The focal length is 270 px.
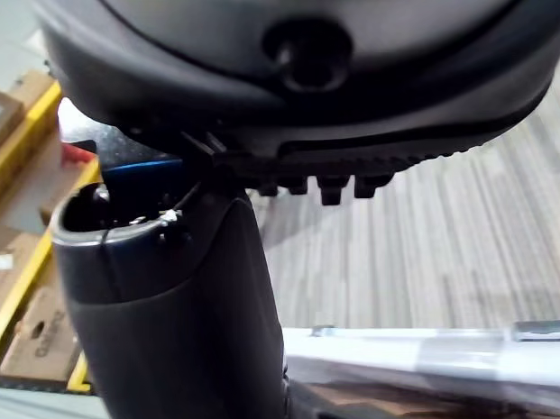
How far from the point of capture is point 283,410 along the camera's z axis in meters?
0.101

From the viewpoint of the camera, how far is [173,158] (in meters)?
0.061

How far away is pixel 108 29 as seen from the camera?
4.7 centimetres

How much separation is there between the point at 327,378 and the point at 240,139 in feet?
0.524

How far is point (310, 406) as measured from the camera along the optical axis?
118 millimetres

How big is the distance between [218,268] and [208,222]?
0.037ft

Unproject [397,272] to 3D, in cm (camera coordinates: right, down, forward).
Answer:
(35.4, 19.1, 80.7)

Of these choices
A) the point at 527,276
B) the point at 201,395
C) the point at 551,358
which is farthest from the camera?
the point at 527,276

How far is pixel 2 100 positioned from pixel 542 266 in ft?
5.494

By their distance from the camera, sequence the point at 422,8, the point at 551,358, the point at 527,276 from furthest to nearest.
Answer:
1. the point at 527,276
2. the point at 551,358
3. the point at 422,8

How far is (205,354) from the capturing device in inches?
2.48

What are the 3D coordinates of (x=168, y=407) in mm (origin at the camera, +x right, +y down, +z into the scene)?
(-26, 47, 64)

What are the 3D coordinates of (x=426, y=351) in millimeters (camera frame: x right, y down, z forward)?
(70, 69, 128)

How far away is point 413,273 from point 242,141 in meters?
0.832

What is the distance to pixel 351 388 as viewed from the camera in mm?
148

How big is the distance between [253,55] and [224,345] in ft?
0.212

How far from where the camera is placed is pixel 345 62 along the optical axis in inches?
1.94

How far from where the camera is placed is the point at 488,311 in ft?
1.889

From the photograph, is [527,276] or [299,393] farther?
[527,276]

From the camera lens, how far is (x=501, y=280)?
581 millimetres

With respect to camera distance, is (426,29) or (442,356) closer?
(426,29)

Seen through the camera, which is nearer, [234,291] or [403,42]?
[403,42]
